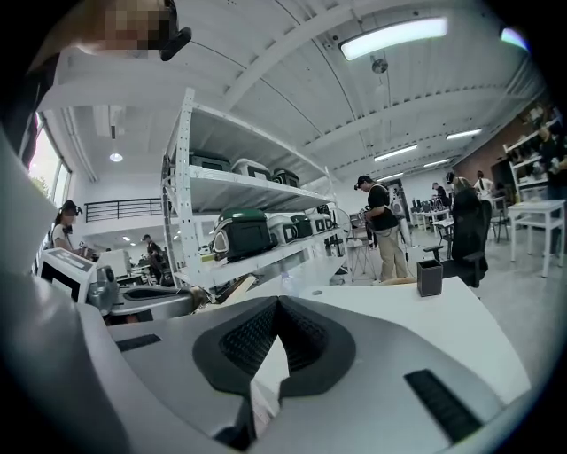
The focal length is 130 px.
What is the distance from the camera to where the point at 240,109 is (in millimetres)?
1351

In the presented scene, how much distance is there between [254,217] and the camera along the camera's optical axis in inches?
28.35

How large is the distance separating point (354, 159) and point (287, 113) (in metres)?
2.69

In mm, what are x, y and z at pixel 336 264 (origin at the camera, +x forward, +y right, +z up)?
(1524, 656, -434)

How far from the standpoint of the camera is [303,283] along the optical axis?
1.16 metres

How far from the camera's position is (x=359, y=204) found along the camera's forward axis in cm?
429.1

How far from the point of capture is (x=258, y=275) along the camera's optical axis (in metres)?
2.82

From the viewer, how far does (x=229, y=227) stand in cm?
61.2

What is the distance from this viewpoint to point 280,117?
1647 millimetres

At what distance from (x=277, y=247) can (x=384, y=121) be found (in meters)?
2.87

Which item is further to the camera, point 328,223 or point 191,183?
point 328,223

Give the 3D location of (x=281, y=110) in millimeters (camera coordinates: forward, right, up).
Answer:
(1515, -10, 1662)

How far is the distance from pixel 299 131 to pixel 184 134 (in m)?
2.23

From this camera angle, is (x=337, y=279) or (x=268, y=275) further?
(x=268, y=275)

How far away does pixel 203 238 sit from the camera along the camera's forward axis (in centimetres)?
565.0

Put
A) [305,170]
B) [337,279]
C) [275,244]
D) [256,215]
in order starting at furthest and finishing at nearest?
[337,279] > [305,170] > [275,244] > [256,215]

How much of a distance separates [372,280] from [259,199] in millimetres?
2145

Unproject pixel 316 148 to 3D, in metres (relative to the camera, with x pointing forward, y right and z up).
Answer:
(2.421, 0.701, 1.624)

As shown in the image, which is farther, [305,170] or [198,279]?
[305,170]

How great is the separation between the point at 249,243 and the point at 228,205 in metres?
0.51

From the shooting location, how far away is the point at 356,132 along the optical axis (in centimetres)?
197.5

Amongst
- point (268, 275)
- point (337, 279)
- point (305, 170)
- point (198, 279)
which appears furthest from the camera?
point (268, 275)

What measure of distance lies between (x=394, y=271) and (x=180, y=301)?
2433 mm
